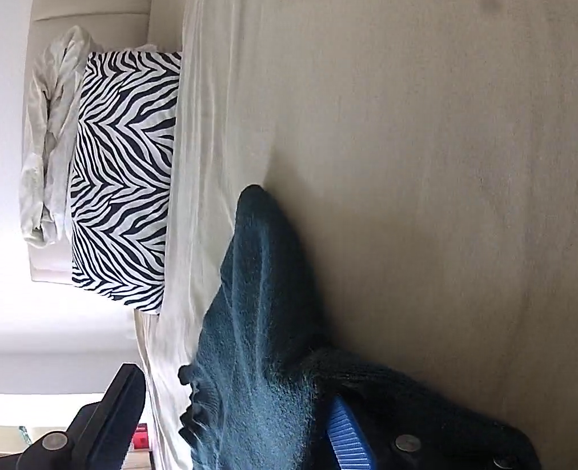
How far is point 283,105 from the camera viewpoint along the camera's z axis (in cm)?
17.0

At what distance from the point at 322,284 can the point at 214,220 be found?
171mm

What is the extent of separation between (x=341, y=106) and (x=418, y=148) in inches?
1.74

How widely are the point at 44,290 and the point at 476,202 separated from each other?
2.243 m

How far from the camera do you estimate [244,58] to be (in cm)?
22.6

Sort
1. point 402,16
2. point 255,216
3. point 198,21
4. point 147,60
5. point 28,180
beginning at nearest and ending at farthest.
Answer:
point 402,16, point 255,216, point 198,21, point 147,60, point 28,180

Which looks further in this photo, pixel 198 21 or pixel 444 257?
pixel 198 21

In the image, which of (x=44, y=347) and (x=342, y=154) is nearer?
(x=342, y=154)

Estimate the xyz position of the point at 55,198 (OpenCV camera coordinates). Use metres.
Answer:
(-0.597, -0.114, 0.767)

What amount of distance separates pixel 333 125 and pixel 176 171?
438 millimetres

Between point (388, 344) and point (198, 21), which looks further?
point (198, 21)

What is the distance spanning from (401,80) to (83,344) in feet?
8.001

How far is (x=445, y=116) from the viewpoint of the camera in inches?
3.20

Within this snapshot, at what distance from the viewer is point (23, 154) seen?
28.66 inches

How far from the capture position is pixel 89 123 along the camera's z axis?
0.625 m

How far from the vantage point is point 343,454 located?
0.082m

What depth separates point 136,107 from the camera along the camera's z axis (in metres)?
0.581

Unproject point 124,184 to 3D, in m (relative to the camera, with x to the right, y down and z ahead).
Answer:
(-0.316, -0.105, 0.633)

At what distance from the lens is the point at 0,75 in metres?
1.222

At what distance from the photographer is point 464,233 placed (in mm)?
76

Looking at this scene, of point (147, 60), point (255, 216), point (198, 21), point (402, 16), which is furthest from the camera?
point (147, 60)

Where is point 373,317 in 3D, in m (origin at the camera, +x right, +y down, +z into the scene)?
(0.026, 0.025, 0.104)
